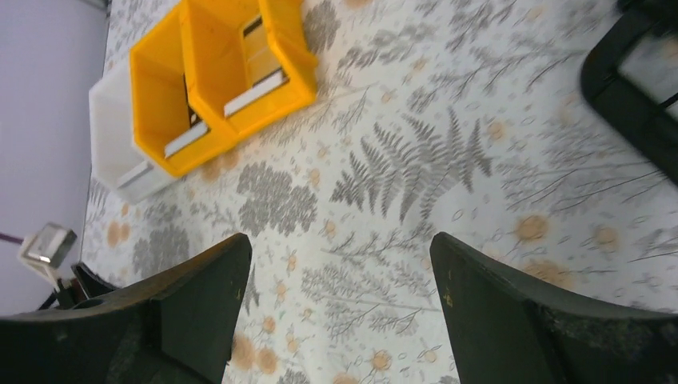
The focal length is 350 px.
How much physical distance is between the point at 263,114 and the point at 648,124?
0.321 m

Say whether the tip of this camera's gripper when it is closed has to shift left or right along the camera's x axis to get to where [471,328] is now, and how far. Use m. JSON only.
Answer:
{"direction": "right", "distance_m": 0.039}

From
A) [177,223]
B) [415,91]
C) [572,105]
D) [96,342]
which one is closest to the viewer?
[96,342]

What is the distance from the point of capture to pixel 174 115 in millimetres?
481

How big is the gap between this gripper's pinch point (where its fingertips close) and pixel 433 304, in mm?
178

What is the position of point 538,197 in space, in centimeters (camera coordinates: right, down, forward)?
(14.7, 0.1, 25.7)

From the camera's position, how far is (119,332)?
62 mm

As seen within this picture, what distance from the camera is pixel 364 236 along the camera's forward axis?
13.14 inches

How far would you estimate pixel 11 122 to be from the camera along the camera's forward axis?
0.649 meters

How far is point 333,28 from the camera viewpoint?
37.8 centimetres

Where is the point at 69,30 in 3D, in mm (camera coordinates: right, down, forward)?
(-570, -347, 716)

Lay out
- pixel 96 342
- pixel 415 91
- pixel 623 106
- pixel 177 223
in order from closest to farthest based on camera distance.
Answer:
pixel 96 342 → pixel 623 106 → pixel 415 91 → pixel 177 223

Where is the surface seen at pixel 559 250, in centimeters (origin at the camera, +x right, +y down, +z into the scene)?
(15.6, 3.9, 24.7)

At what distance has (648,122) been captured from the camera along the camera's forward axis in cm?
21.2

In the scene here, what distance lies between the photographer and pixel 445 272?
5.09 inches

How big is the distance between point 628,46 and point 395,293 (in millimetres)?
243

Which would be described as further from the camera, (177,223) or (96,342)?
(177,223)

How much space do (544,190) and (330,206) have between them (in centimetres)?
19.3

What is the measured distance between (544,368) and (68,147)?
911mm

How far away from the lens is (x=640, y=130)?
21.6 cm

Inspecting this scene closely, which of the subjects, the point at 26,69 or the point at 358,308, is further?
the point at 26,69

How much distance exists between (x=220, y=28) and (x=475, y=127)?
0.334 m

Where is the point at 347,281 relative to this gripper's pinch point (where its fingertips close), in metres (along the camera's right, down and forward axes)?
(0.006, 0.065, 0.190)

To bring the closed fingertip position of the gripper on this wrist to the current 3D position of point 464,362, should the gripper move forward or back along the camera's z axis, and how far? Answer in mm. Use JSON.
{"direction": "back", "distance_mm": 40}

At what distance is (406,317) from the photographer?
0.995 ft

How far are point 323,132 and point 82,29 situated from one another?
711mm

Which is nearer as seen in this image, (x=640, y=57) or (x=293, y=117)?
(x=640, y=57)
